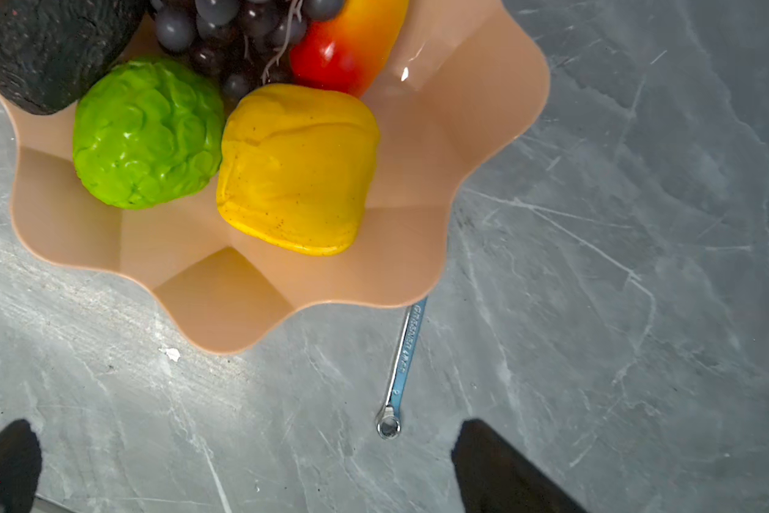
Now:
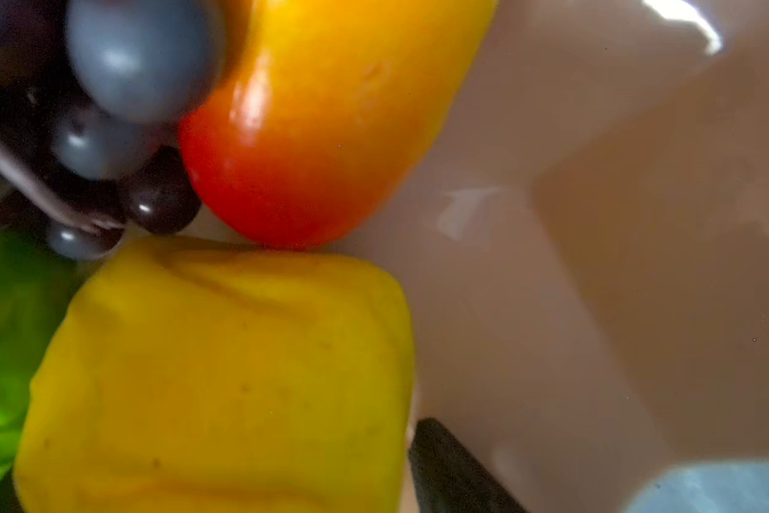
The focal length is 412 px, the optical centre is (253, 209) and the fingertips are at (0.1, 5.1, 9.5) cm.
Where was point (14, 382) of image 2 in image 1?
[218, 130]
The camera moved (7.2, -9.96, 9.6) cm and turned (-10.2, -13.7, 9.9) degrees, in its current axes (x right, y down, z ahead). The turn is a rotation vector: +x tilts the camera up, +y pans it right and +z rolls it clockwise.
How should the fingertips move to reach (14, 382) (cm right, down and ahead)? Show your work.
Match in image 1: (218, 130)
Lens distortion: small
Corrected for the turn = (218, 130) rotated by (10.2, 13.7, -9.9) degrees = (297, 49)
Parallax in y = 49 − 382 = -333 px
Pixels from centre = 49 − 209 = -160 px
Depth = (focal length × move down − pixels from centre × move ahead) / parallax = (412 × (-9.96) − (-160) × 9.6) / (-333) = (-4103.52 − (-1536)) / (-333) = -2567.52 / (-333) = 7.7 cm
Right of the camera ≈ -4.5 cm
Down from the camera ≈ 3.0 cm
From the fingertips = (right, down, depth) − fingertips = (-4.5, 3.0, 7.7) − (0.1, 5.1, 9.5) = (-4.6, -2.1, -1.8) cm
Between the fingers? no
